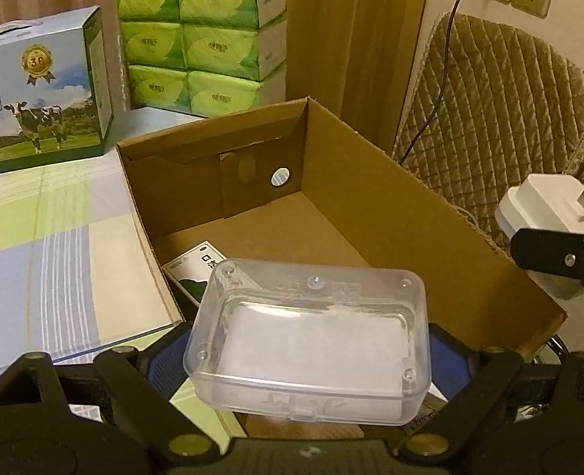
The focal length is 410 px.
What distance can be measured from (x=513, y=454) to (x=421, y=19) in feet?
3.127

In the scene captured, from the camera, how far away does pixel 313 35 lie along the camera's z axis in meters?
0.705

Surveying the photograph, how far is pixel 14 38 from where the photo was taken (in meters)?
0.387

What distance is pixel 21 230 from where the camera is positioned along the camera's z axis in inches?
16.53

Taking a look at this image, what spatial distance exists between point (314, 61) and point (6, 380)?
2.563ft

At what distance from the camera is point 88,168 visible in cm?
51.3

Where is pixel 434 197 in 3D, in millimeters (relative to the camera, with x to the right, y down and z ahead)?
(110, -31, 301)

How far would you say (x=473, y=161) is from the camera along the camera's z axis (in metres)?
0.727

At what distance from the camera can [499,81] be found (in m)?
0.632

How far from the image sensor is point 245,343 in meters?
0.130

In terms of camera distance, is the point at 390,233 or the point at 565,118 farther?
the point at 565,118

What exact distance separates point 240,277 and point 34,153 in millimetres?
514

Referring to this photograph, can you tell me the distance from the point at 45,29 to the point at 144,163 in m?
0.279

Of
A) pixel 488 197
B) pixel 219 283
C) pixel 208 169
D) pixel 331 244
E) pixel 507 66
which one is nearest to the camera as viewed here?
pixel 219 283

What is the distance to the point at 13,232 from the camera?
0.415 m

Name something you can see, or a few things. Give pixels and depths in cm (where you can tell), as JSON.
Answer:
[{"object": "clear plastic case", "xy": [310, 336]}, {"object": "open cardboard box", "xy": [375, 222], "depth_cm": 38.6}, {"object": "blue milk carton", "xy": [22, 92], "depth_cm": 43.0}, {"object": "checked tablecloth", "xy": [22, 238], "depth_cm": 41.0}]

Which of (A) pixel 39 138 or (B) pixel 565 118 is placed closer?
(A) pixel 39 138

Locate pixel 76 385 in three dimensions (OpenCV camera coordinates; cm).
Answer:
(-5.3, 3.6, 8.5)
